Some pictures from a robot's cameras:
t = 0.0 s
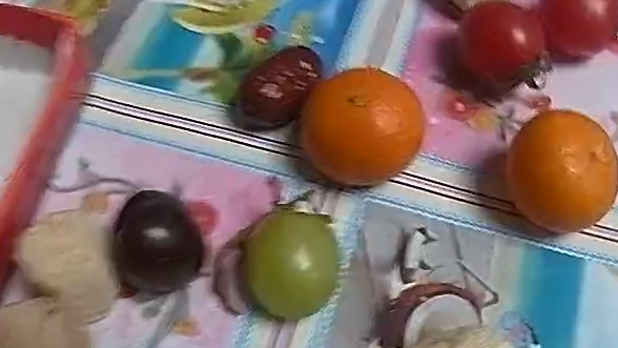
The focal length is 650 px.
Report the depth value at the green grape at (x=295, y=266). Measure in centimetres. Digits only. 15.8
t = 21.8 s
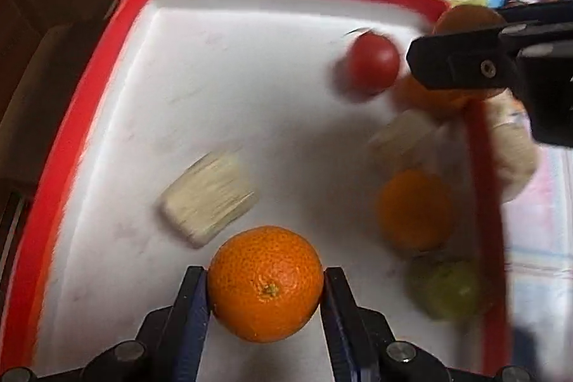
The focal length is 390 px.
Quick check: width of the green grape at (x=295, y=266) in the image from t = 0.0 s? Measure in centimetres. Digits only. 2.6
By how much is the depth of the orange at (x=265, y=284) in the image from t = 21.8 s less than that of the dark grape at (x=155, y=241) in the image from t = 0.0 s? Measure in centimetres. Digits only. 5.3
